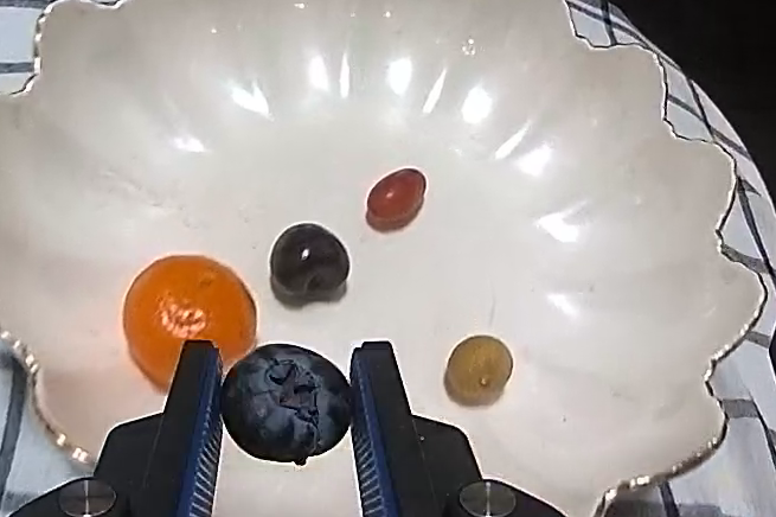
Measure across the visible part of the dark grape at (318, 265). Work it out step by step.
True size ≈ 2.8 cm
Endpoints: (270, 265), (348, 265)
Size in the image = 348 - 270 = 78 px
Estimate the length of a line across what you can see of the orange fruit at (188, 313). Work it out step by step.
True size ≈ 4.2 cm
Endpoints: (126, 341), (246, 288)
Size in the image = √((246 - 126)² + (341 - 288)²) = 131 px
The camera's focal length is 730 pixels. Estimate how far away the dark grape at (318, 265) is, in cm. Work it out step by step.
Depth = focal length × true size / size in the image = 730 × 2.8 / 78 = 26.2 cm
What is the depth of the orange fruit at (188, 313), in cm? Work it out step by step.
Depth = focal length × true size / size in the image = 730 × 4.2 / 131 = 23.4 cm
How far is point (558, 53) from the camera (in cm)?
31.4
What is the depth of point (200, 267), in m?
0.232
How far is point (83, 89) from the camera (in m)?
0.281
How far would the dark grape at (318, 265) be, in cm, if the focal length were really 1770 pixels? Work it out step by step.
Depth = focal length × true size / size in the image = 1770 × 2.8 / 78 = 63.5 cm
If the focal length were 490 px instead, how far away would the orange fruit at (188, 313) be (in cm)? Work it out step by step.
Depth = focal length × true size / size in the image = 490 × 4.2 / 131 = 15.7 cm
